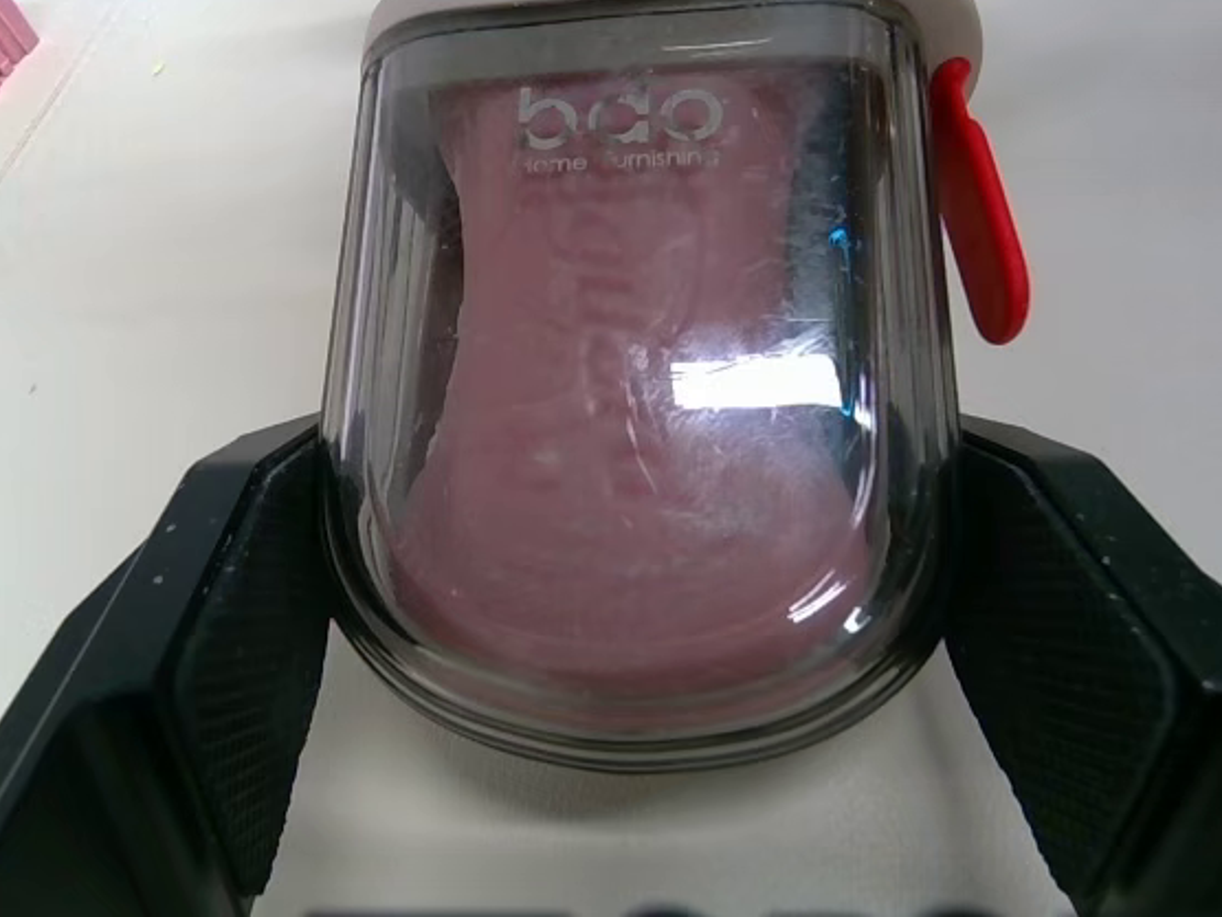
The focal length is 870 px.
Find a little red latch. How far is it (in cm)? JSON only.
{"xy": [979, 214], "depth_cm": 9.6}
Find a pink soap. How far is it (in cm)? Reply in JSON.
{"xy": [616, 432], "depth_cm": 8.1}
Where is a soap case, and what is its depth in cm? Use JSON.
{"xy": [638, 346], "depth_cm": 8.4}
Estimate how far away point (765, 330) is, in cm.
8.3
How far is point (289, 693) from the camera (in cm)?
8.1
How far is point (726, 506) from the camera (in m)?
0.078
